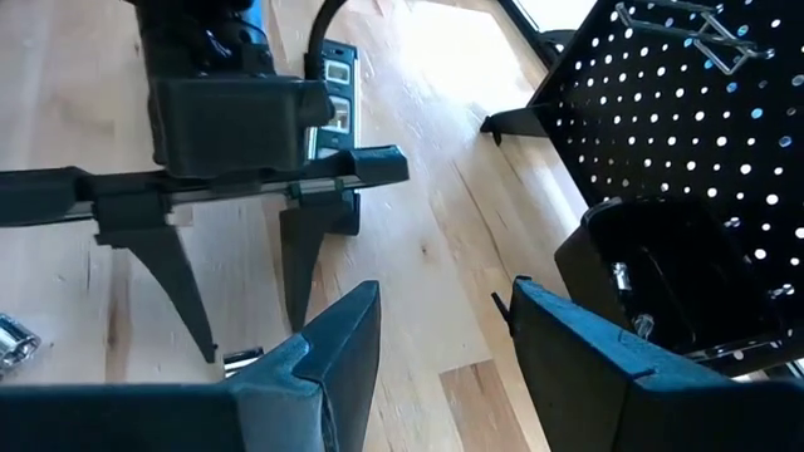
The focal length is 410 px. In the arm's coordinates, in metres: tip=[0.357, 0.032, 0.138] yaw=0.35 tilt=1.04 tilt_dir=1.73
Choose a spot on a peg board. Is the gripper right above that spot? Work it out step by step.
Peg board: at (666, 129)
Spot straight below the gripper: (341, 416)
Offset right in the image ≈ 0.215 m
Offset up in the image ≈ 0.203 m
Image right, in the arm's axes = (cos(yaw), sin(yaw)) = (cos(0.35), sin(0.35)) = (0.939, 0.343)
Image up, in the arm's axes = (-sin(yaw), cos(yaw)) = (-0.343, 0.939)
Move = offset right · image right + offset up · image up = 0.215 · (0.939, 0.343) + 0.203 · (-0.343, 0.939) = (0.132, 0.264) m
New position = tip + move = (0.357, 0.032) + (0.132, 0.264) = (0.489, 0.296) m
Length of the move = √(0.132² + 0.264²) = 0.295 m
Lined up (within 0.02 m)? 0.295 ≥ 0.02, so no
